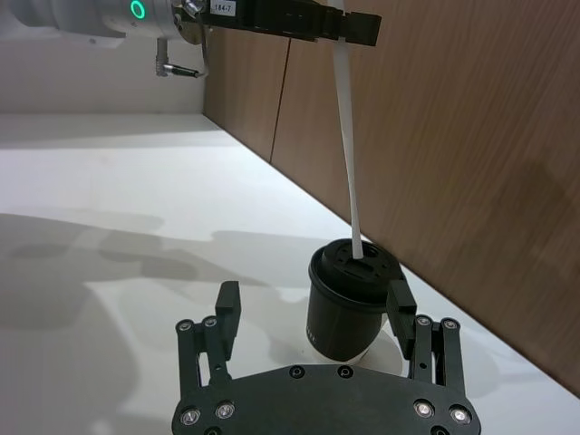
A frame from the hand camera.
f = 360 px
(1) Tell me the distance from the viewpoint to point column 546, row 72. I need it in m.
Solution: 0.335 meters
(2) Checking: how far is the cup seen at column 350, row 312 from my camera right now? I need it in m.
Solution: 0.295 meters
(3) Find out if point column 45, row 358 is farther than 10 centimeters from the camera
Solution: yes
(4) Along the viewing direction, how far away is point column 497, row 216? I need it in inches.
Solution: 15.6 inches
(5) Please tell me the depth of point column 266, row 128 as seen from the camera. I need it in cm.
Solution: 74.8 centimeters
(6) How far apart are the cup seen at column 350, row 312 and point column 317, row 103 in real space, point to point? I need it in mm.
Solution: 415 millimeters
